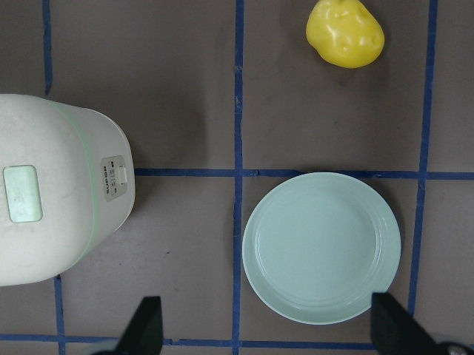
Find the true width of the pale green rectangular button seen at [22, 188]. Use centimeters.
approximately 2.5 centimeters
